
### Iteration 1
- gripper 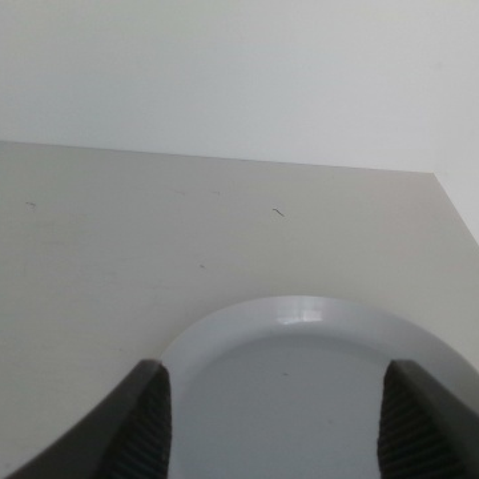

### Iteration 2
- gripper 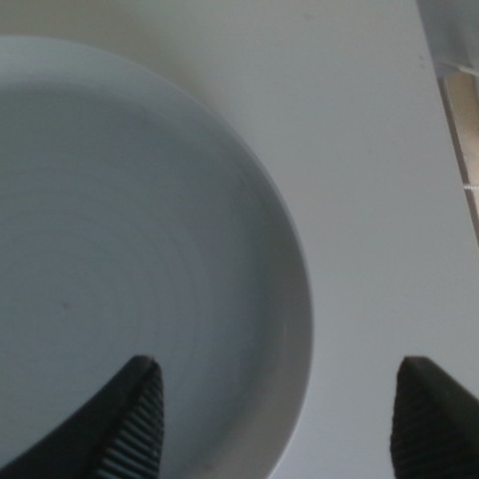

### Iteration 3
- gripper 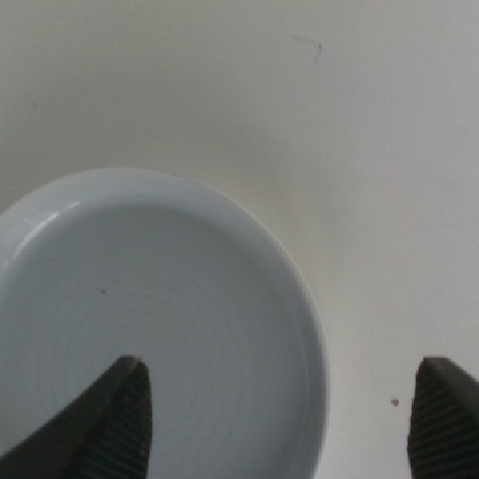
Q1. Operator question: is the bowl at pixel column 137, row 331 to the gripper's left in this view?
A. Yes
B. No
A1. A

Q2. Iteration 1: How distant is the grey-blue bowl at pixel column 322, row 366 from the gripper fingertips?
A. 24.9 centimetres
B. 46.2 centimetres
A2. A

